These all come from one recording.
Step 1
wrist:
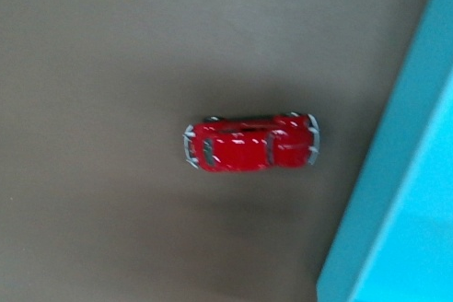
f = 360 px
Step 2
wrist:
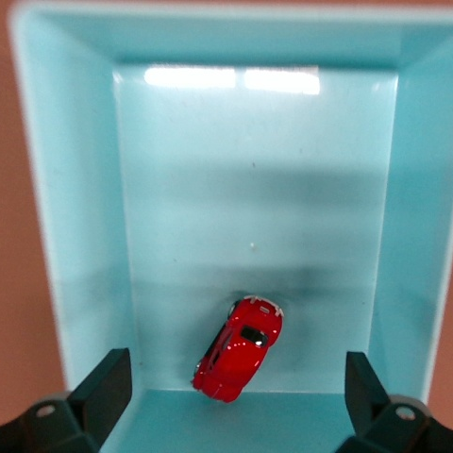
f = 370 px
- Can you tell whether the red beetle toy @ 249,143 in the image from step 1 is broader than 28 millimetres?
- yes
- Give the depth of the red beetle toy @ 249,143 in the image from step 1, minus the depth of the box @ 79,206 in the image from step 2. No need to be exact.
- 50 millimetres
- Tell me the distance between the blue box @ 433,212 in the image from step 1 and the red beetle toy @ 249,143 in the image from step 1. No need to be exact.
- roughly 195 millimetres
